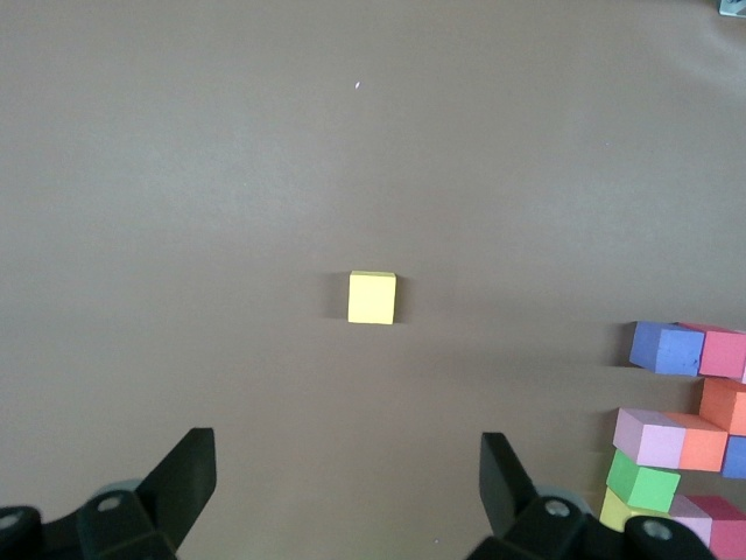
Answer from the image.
Q1. Suppose the pink cube at (724, 350) is moved to where the yellow block at (371, 288) now sits. Which way does it go in the image, right or left?
A1. left

Q2. From the camera's view, the space between the purple block at (646, 436) and the yellow block at (371, 288) lies on which side of the yellow block at (371, 288), right or left?
A2. right

Q3. Of the two upright gridlines in a rule-of-thirds overlay, which one, right or left, is more distant from the pink cube at (724, 350)?
A3. left

Q4. Suppose the photo is turned upside down. Does the purple block at (646, 436) end up nearer the top than the pink cube at (724, 350)?
A4. yes

